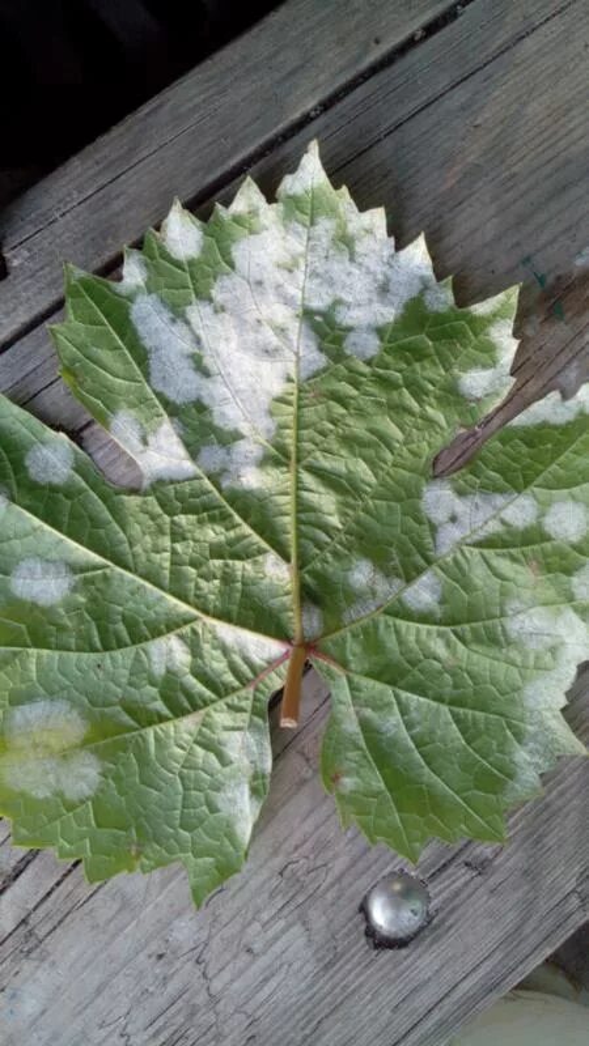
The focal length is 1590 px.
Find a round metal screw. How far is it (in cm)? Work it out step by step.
Location: (395, 910)
Endpoints: (377, 947), (412, 875)
Apparent span = √((412 - 377)² + (947 - 875)²) = 80 px
Real span ≈ 2.1 cm
Depth = focal length · real span / apparent span = 1590 · 2.1 / 80 = 41.7 cm
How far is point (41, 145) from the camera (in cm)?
49.7
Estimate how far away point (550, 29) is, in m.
0.42
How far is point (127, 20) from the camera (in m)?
0.47
